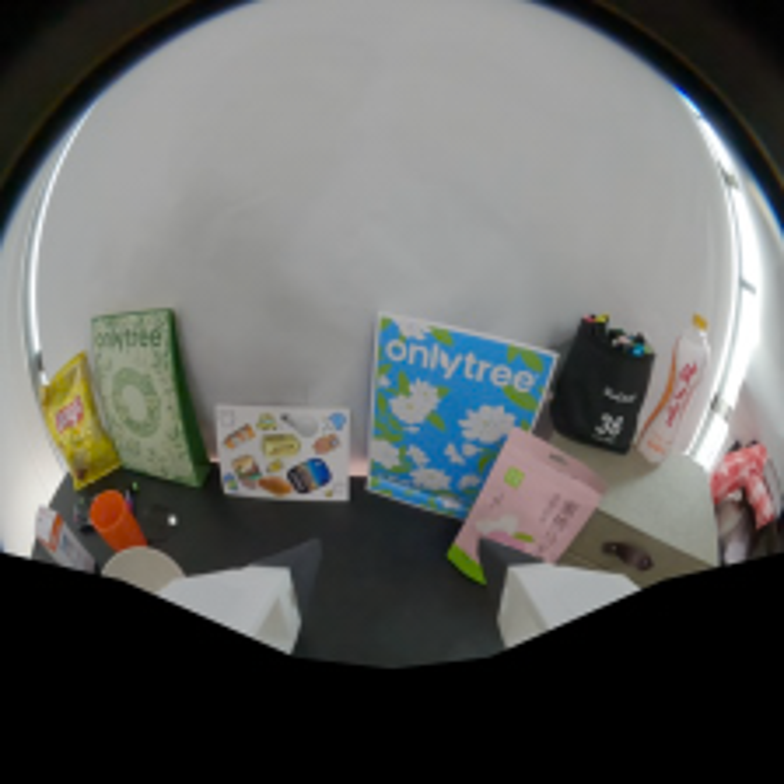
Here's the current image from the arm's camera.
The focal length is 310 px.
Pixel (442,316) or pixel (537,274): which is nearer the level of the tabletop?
Pixel (442,316) is lower.
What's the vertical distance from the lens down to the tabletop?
The camera is at 38.6 centimetres.
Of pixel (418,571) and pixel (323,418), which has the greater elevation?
It's pixel (323,418).
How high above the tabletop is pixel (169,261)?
Its height is 35.6 centimetres.
